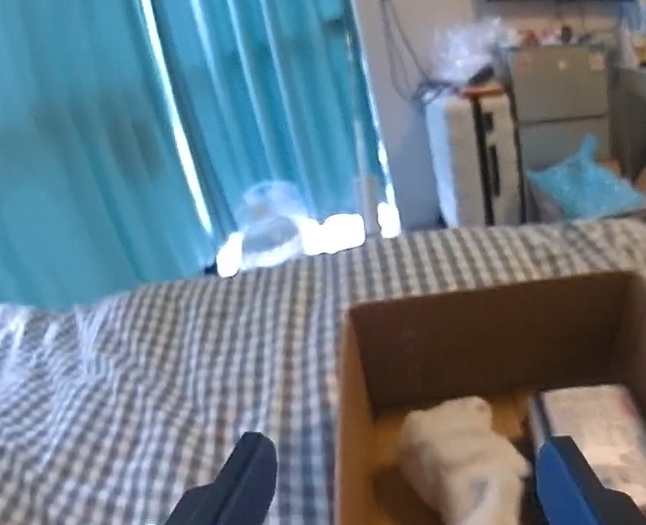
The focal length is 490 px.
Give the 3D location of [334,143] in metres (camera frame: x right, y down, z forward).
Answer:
(0.042, -0.568, 2.294)

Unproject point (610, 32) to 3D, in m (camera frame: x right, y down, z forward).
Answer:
(1.258, -1.116, 1.795)

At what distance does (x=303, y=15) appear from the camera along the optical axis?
203.1 centimetres

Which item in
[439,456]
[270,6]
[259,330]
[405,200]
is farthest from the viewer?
[405,200]

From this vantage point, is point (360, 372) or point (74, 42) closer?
point (360, 372)

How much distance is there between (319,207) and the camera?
241.2 cm

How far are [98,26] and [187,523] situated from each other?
2042 mm

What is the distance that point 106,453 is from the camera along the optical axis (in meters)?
0.396

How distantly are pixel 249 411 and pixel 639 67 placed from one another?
2.061 meters

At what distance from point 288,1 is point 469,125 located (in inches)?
40.34

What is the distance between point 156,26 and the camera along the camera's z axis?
200.1 cm

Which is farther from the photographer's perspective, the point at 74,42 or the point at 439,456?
the point at 74,42

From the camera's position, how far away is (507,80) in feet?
5.531

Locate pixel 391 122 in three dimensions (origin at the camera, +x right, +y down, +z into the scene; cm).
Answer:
(29.4, -63.9, 215.3)

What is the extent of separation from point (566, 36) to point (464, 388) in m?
1.829

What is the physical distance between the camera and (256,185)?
231.6cm

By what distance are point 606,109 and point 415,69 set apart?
83.4cm

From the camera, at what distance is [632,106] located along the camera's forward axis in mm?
1746

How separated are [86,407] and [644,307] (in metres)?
0.517

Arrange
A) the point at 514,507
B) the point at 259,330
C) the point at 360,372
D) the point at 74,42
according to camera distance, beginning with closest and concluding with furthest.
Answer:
the point at 514,507 < the point at 360,372 < the point at 259,330 < the point at 74,42

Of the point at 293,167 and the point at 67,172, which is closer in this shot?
the point at 67,172

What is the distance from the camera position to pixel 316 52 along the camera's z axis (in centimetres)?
210.8

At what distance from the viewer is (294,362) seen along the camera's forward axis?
0.471 metres
